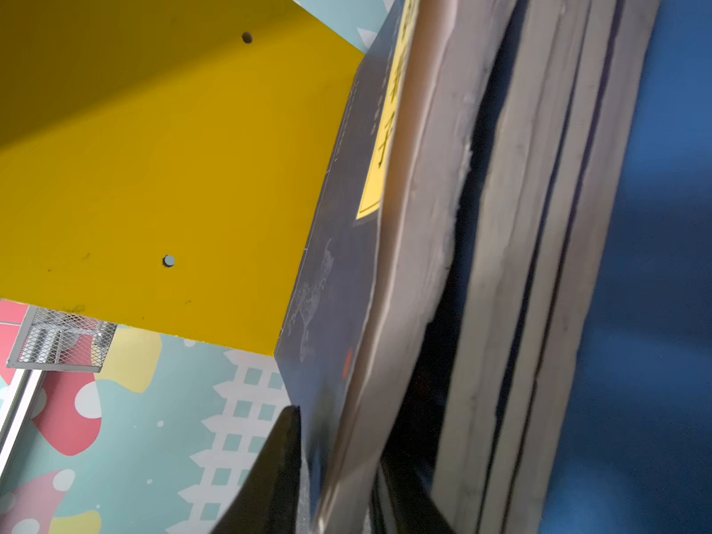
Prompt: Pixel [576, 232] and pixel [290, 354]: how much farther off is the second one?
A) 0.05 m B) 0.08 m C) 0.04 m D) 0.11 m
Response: A)

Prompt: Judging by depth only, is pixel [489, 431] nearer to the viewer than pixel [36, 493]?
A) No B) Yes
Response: B)

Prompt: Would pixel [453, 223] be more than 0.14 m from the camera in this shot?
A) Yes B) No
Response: B)

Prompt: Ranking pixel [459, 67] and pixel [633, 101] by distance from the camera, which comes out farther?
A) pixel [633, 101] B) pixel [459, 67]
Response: A)

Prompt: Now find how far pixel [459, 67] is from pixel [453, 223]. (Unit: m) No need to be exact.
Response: 0.04 m.

